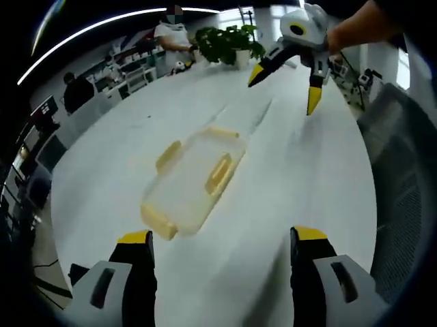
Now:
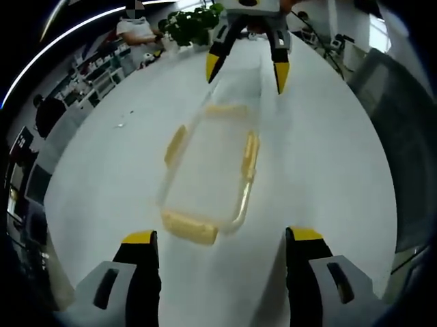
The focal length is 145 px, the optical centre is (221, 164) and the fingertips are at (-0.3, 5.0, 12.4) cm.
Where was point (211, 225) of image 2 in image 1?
[172, 223]
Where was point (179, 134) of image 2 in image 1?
[173, 148]
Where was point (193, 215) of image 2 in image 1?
[162, 213]
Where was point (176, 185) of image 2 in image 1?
[160, 188]
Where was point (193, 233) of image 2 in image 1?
[158, 226]
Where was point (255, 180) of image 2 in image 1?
[222, 196]
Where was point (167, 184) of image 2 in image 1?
[153, 185]
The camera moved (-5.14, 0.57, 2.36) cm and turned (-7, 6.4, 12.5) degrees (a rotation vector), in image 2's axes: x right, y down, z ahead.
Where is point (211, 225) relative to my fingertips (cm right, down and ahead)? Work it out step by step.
In image 1: (172, 223)
Lens distortion: too large to triangulate
Depth by eye ≈ 13.7 cm
Right of the camera ≈ -1.1 cm
Down from the camera ≈ 6.2 cm
Offset = (right, down, depth) - fingertips = (-1.1, 6.2, 13.7) - (-0.3, 5.0, 12.4) = (-0.8, 1.2, 1.3) cm
Between the fingers? maybe
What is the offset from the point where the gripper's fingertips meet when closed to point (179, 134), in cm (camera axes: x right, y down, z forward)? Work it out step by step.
In image 1: (173, 148)
Lens distortion: small
Corrected for the turn = (173, 148) rotated by (7, -6.4, -12.5) degrees = (149, 142)
Parallax in x = 149 - 179 = -30 px
Pixels from centre = 149 - 221 = -72 px
Depth = (focal length × move right - pixels from centre × move ahead) / parallax = (145 × (-5.14) - (-72) × 2.36) / (-30) = (-745.3 - (-169.92)) / (-30) = -575.38 / (-30) = 19.2 cm
Right of the camera ≈ -5.8 cm
Down from the camera ≈ -4.1 cm
Offset = (right, down, depth) - fingertips = (-5.8, -4.1, 19.2) - (-0.3, 5.0, 12.4) = (-5.5, -9.1, 6.8) cm
Between the fingers? no
